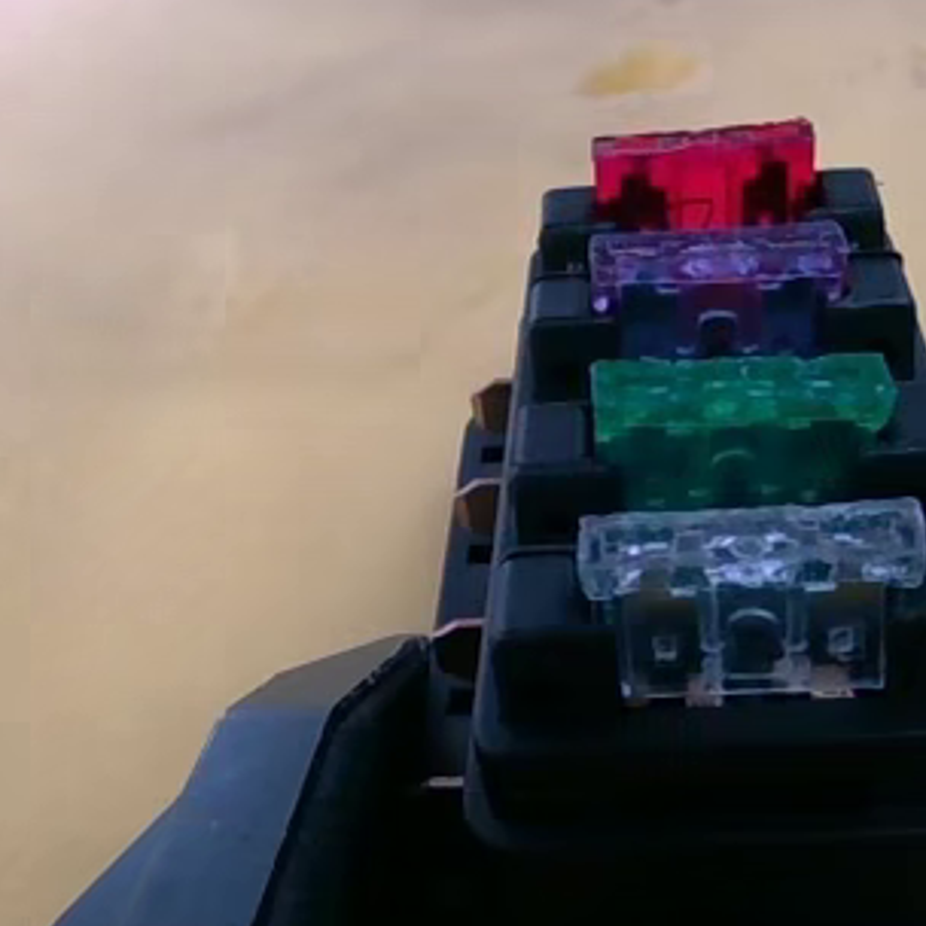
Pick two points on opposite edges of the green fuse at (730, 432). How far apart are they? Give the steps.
Physical span: about 2.2 cm
Opposite edges: (596, 436), (885, 428)
Span in the image = sqrt((885 - 596)^2 + (436 - 428)^2) = 289 px
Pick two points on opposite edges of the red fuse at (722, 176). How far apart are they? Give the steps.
Physical span: about 2.3 cm
Opposite edges: (594, 189), (815, 168)
Span in the image = sqrt((815 - 594)^2 + (189 - 168)^2) = 222 px
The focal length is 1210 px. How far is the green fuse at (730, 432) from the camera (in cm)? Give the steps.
Depth = focal length * physical span / span in the image = 1210 * 2.2 / 289 = 9.2 cm
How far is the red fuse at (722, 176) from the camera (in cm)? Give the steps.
Depth = focal length * physical span / span in the image = 1210 * 2.3 / 222 = 12.5 cm
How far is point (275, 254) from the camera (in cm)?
18.2
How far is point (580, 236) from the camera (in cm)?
12.4
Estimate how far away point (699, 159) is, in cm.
12.4
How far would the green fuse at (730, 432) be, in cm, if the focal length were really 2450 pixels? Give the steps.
Depth = focal length * physical span / span in the image = 2450 * 2.2 / 289 = 18.7 cm
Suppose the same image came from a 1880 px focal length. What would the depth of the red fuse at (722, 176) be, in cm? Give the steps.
Depth = focal length * physical span / span in the image = 1880 * 2.3 / 222 = 19.5 cm
